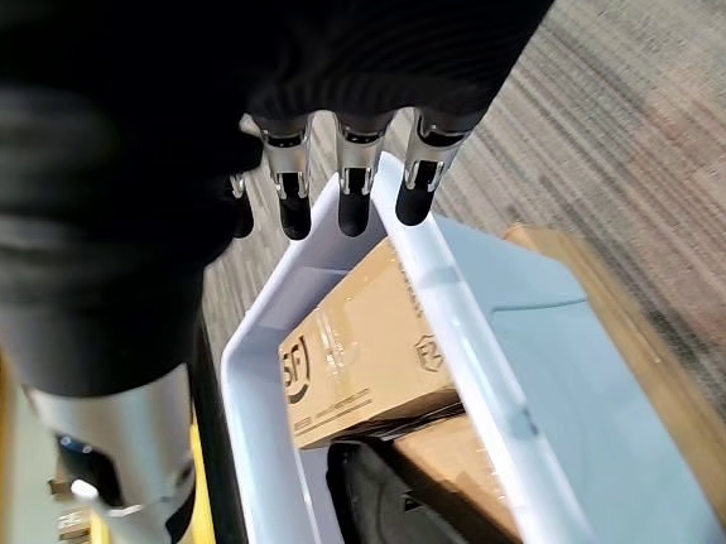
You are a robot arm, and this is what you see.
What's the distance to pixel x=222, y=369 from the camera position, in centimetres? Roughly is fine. 49 cm
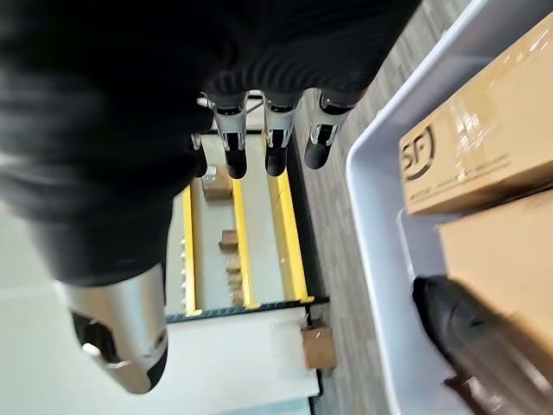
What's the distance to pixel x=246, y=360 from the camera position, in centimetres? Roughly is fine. 156 cm
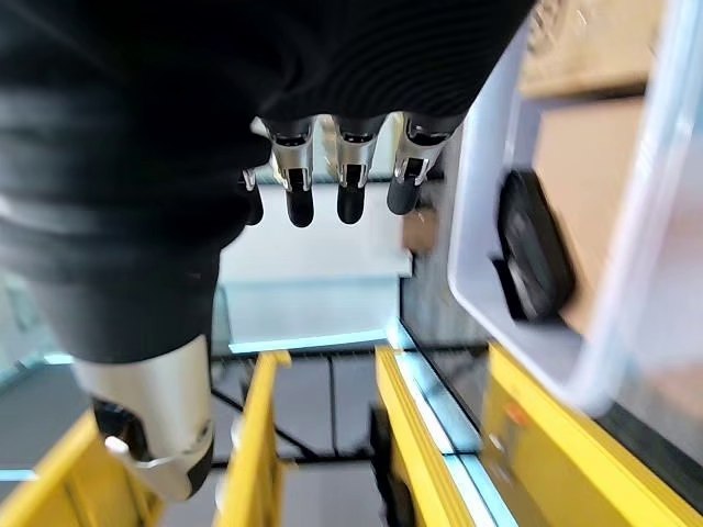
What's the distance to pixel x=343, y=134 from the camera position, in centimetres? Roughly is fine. 14 cm
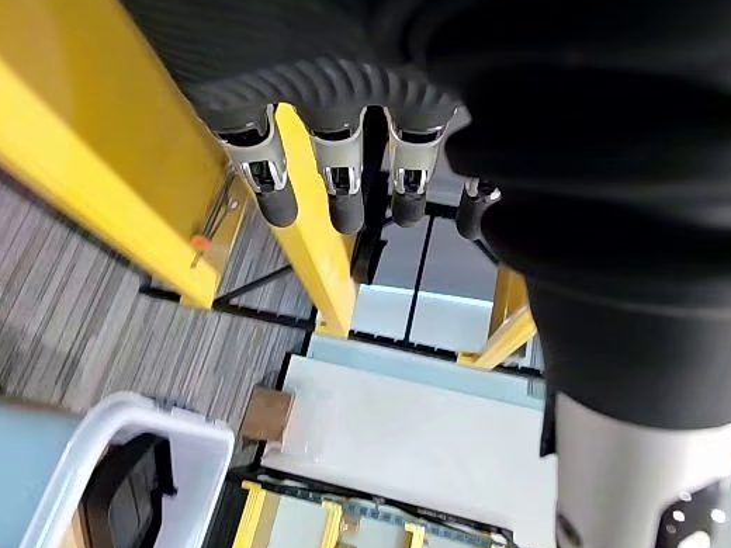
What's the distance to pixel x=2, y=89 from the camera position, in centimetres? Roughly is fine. 52 cm
